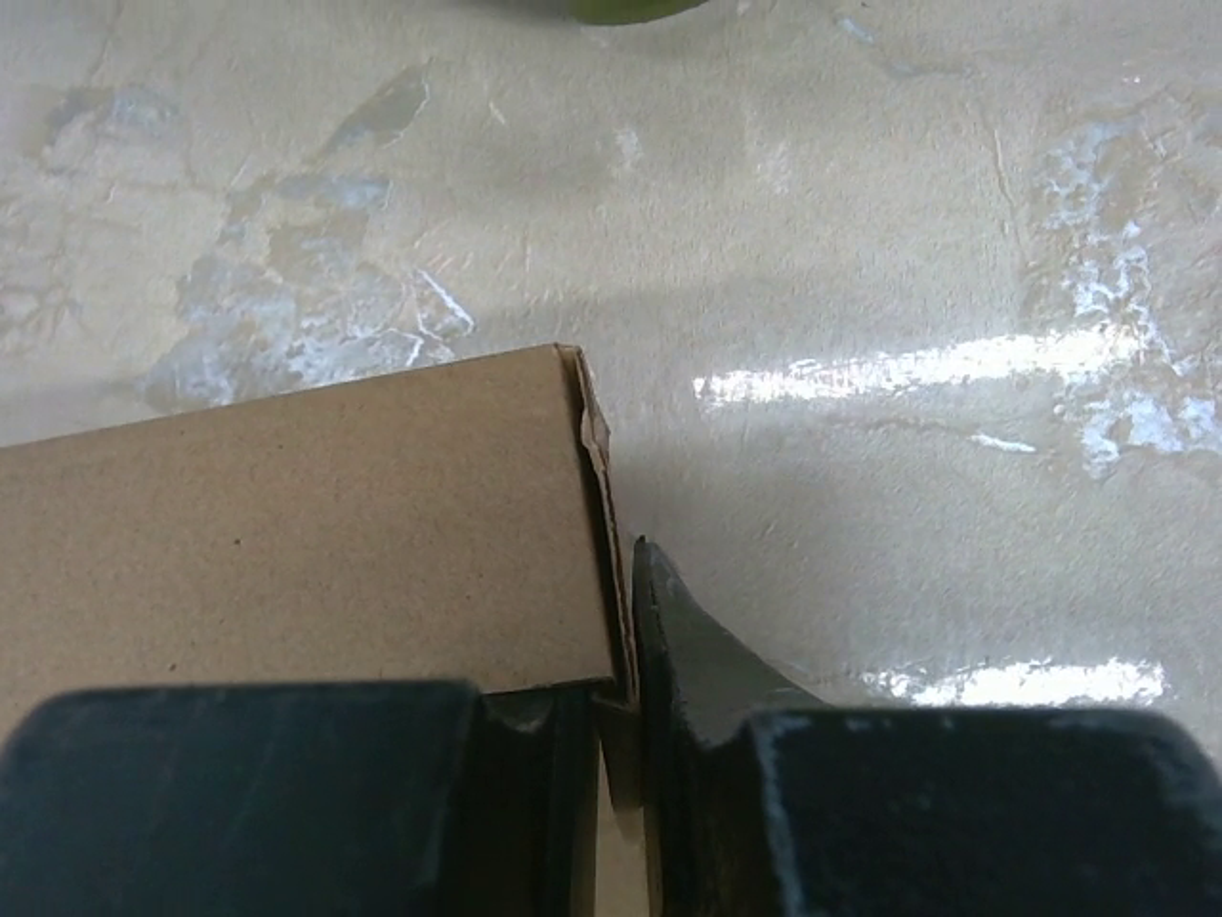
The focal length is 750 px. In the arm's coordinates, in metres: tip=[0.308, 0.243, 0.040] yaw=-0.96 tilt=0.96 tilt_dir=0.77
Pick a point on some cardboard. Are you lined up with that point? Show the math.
Cardboard: at (409, 524)
Going straight down, the gripper lands at: (619, 560)
Gap right in the picture ≈ -0.013 m
Gap up in the picture ≈ 0.008 m
Picture right, in the arm's axes = (cos(yaw), sin(yaw)) = (cos(-0.96), sin(-0.96)) = (0.574, -0.819)
Picture up, in the arm's axes = (-sin(yaw), cos(yaw)) = (0.819, 0.574)
Move = gap right × picture right + gap up × picture up = -0.013 × (0.574, -0.819) + 0.008 × (0.819, 0.574) = (-0.001, 0.015) m
Target = tip + move = (0.308, 0.243) + (-0.001, 0.015) = (0.307, 0.258) m
Distance to move = √((-0.001)² + 0.015²) = 0.015 m
Lined up (within 0.02 m)? 0.015 < 0.02, so yes
